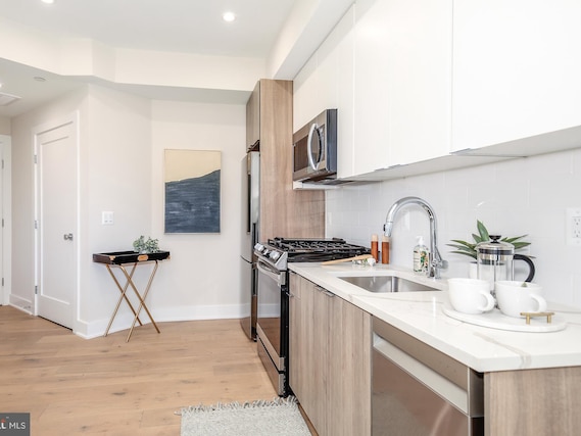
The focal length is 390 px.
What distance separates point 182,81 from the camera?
374cm

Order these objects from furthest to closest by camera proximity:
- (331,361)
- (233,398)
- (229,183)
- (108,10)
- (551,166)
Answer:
(229,183), (108,10), (233,398), (331,361), (551,166)

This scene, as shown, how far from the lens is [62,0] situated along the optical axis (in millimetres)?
2766

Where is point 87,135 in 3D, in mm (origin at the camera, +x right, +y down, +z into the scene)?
(-1890, -769, 3630)

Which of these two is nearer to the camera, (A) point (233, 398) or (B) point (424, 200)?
(B) point (424, 200)

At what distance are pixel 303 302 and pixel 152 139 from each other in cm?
288

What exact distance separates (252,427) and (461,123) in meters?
1.83

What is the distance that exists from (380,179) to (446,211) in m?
0.61

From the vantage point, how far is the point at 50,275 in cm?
417

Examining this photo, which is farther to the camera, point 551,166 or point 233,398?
point 233,398

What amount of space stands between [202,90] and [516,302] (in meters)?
3.48

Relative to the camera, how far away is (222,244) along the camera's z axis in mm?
4312

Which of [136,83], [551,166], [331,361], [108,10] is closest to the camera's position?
[551,166]

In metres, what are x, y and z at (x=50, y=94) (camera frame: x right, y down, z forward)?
(-2.41, -1.24, 3.92)

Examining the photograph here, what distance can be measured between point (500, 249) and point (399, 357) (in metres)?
0.48

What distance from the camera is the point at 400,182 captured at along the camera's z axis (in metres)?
2.31

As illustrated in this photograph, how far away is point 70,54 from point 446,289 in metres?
3.54

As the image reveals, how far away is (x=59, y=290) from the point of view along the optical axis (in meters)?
4.04

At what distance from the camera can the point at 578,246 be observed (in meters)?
1.26

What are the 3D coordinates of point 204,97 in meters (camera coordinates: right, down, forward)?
(-0.89, -1.25, 4.07)

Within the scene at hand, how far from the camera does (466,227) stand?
1.76 metres

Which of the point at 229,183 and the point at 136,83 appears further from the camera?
the point at 229,183

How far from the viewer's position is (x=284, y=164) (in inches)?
132
